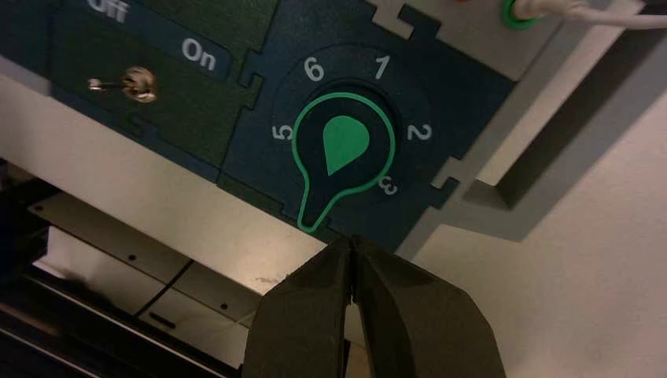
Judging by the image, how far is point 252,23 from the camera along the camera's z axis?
0.139 meters

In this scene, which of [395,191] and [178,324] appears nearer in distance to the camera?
[395,191]

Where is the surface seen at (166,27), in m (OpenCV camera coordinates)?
(-0.073, -0.072, 0.147)

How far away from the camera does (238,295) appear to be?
498 mm

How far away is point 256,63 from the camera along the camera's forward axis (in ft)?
0.478

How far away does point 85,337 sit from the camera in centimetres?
34.6

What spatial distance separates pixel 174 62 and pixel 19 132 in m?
0.264

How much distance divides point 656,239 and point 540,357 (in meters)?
0.135

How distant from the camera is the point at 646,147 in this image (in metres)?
0.208

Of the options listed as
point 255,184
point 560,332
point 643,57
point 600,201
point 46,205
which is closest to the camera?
point 643,57

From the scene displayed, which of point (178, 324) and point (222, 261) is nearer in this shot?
point (222, 261)

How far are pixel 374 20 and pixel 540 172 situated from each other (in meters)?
0.096

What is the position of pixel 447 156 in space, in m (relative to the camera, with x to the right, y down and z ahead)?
(0.051, -0.015, 0.147)

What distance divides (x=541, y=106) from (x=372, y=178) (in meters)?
0.150

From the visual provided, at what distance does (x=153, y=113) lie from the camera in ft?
0.545

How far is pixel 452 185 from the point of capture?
15.2 cm

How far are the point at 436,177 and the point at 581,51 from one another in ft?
0.438

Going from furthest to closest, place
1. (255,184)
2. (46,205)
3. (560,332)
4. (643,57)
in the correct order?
(46,205)
(560,332)
(255,184)
(643,57)

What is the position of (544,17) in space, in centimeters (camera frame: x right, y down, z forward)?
(7.7, -6.2, 11.9)

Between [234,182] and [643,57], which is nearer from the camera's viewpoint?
[643,57]

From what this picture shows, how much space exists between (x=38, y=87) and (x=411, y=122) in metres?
0.191

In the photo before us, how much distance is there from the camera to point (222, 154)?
0.553 ft

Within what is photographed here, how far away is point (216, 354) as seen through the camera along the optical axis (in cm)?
50.9
